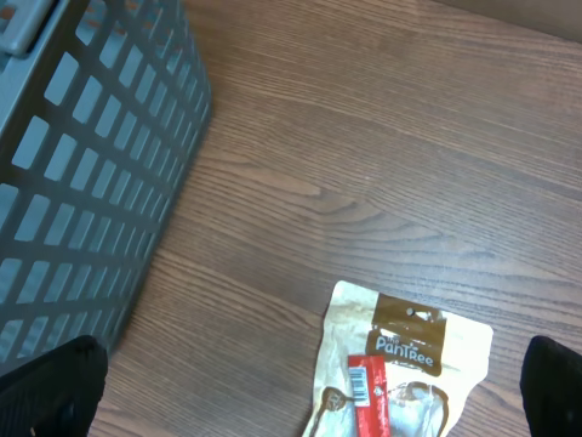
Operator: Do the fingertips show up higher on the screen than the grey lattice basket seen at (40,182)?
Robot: No.
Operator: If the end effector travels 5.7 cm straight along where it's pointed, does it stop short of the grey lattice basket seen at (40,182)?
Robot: Yes.
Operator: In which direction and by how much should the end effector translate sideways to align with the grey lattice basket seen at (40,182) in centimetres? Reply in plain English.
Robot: 13.9 cm to the left, more or less.
